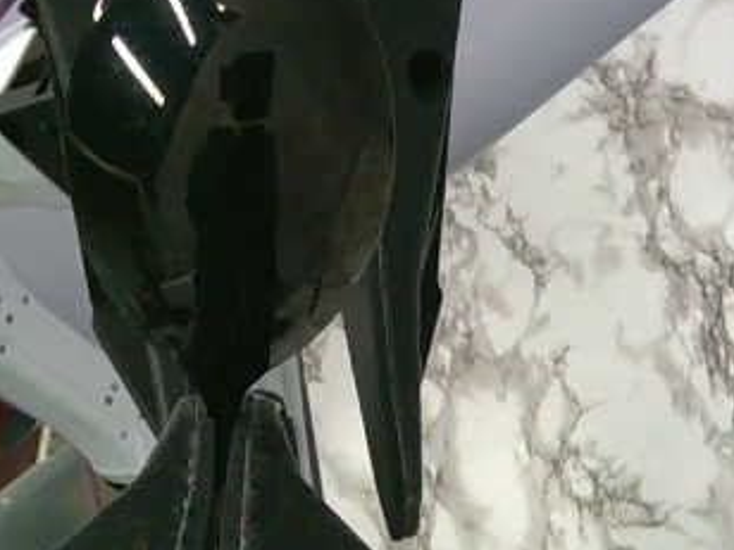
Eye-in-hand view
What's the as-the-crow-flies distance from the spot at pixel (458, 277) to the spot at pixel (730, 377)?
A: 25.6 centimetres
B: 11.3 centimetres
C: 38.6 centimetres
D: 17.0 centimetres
A: 25.6 centimetres
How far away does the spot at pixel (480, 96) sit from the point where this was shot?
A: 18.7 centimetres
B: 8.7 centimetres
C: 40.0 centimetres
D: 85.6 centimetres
D: 85.6 centimetres
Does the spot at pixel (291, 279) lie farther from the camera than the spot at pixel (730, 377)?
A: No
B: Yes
A: No
